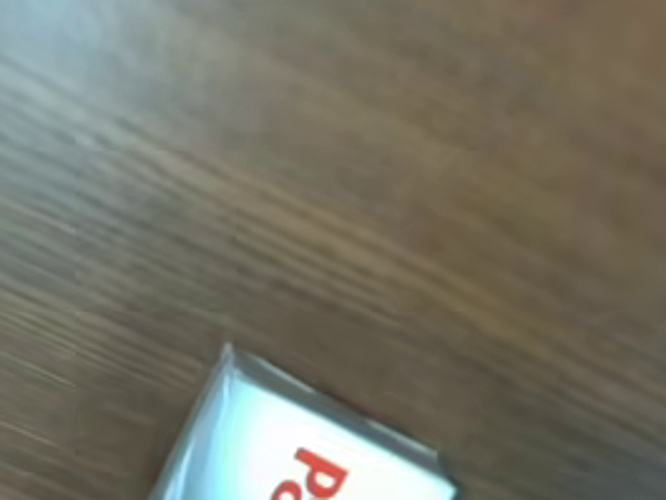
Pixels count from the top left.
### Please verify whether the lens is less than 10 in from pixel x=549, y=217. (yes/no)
Yes.

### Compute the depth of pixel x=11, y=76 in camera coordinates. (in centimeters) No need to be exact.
Pixel x=11, y=76 sits about 17 cm away.

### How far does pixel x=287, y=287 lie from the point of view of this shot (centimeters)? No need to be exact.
Estimated at 18 cm.

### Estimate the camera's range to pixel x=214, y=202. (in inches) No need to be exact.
Looks like 7 in.

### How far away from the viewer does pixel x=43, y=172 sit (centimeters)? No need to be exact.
Its depth is about 17 cm.

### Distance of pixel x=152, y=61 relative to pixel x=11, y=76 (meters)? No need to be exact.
Around 0.03 m.

